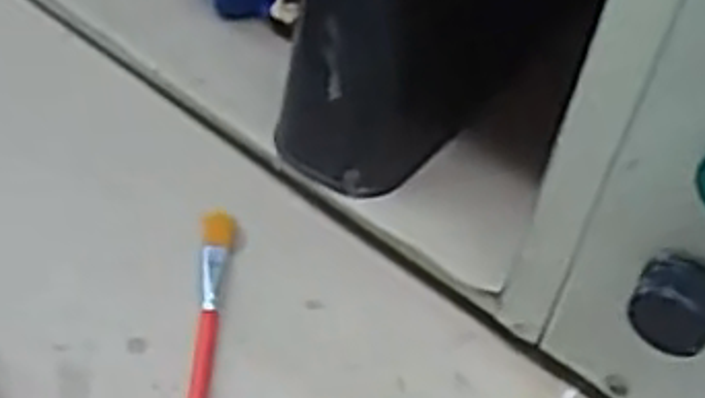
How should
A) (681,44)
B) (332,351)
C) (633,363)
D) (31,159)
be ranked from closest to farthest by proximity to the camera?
(681,44) → (633,363) → (332,351) → (31,159)

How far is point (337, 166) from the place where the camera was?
1.697 ft

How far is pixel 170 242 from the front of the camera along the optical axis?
53.0cm

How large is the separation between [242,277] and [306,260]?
2.8 cm

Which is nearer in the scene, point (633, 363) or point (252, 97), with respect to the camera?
point (633, 363)

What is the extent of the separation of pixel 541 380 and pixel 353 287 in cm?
8.9

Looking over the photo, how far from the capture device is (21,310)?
1.685ft

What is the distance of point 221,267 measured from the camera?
1.714 feet

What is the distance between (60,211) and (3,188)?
0.102ft

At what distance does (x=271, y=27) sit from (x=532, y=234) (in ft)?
0.68

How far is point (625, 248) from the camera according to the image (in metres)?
0.42

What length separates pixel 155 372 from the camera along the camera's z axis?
0.50 metres

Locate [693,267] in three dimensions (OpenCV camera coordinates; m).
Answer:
(0.111, 0.022, 0.404)

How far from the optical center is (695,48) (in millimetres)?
351

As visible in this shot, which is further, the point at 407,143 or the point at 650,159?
the point at 407,143

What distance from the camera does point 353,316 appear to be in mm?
518

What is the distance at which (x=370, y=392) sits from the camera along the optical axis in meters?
0.49

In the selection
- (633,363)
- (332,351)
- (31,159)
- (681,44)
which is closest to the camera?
(681,44)

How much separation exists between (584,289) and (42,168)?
0.26 meters

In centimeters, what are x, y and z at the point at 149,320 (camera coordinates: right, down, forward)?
(-8.3, 5.0, 50.9)

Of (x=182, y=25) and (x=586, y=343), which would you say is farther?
(x=182, y=25)

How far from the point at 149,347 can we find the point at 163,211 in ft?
0.22

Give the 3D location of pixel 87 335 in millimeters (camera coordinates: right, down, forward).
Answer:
(-107, 55, 503)
